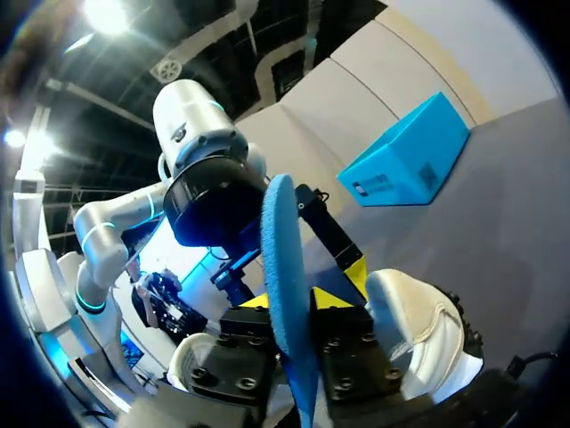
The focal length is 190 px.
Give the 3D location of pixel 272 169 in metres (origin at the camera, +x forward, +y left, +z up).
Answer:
(1.607, 0.225, 0.436)

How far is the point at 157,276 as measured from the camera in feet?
4.184

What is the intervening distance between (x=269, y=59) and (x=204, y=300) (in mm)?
5165

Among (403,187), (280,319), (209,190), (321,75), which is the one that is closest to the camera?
(280,319)

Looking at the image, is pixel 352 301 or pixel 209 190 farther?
pixel 352 301

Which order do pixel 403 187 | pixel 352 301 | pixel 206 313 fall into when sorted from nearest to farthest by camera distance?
pixel 352 301 < pixel 403 187 < pixel 206 313

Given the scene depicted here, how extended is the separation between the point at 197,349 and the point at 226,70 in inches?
189.05

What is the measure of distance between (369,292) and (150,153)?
4.947 meters

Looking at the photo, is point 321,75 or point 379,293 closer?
point 379,293

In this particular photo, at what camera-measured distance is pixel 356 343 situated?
64 millimetres

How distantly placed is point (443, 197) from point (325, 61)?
82.22 inches

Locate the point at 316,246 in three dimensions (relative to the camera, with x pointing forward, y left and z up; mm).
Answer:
(709, -73, -104)

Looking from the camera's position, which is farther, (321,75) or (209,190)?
(321,75)

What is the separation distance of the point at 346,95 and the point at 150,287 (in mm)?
2593

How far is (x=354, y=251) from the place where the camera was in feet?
0.460

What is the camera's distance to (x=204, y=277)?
5.958 ft

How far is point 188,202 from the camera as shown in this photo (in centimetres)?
9.4

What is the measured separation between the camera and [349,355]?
58 mm

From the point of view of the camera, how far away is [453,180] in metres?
0.271

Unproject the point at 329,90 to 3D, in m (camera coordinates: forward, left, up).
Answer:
(1.622, -0.332, 1.355)

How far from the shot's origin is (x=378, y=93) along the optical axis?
148.7 centimetres

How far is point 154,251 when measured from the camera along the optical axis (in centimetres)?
172.3
